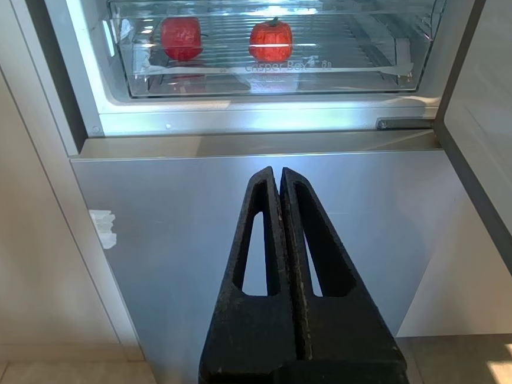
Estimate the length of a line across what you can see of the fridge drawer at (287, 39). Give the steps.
Actual span ≈ 46.4 cm
Edges: (111, 43), (434, 36)
Span in the image = √((434 − 111)² + (43 − 36)²) = 323 px
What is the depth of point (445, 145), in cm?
53.3
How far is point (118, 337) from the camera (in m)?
1.054
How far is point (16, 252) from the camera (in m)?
0.825
